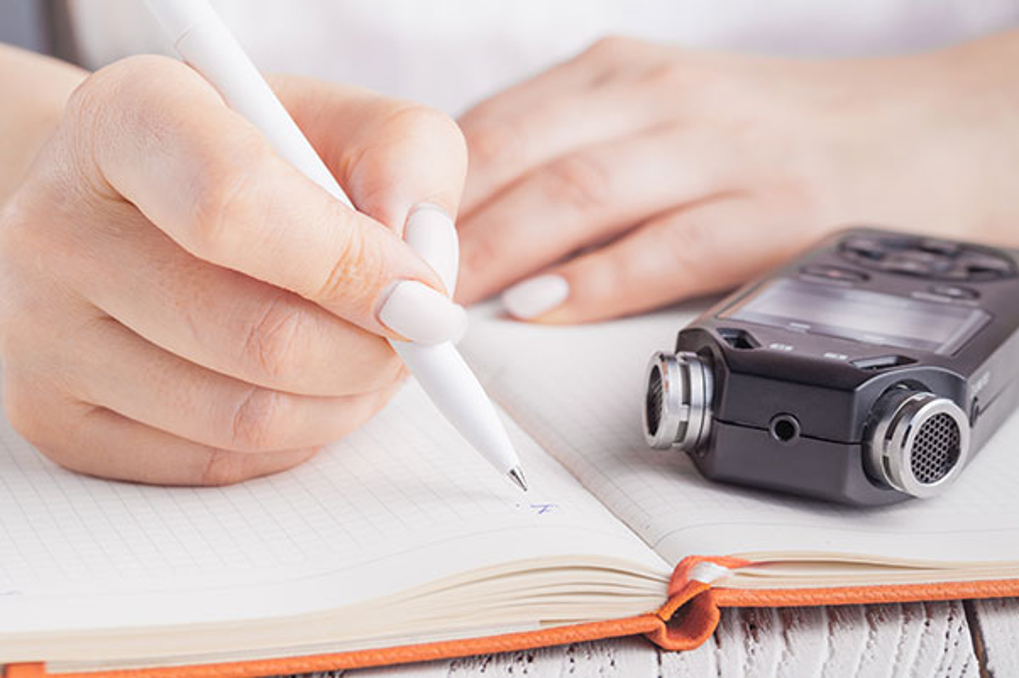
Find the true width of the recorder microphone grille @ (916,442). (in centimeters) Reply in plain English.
It's about 1.6 cm across.

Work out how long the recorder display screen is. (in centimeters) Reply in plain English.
Maybe 4.4 cm.

